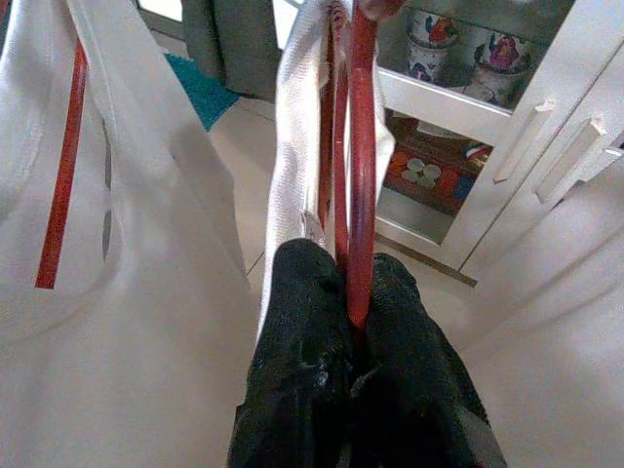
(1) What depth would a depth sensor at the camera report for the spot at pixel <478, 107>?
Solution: Somewhere near 560 mm.
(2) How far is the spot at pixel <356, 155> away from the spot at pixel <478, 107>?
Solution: The distance is about 566 mm.
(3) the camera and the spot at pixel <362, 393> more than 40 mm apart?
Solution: yes
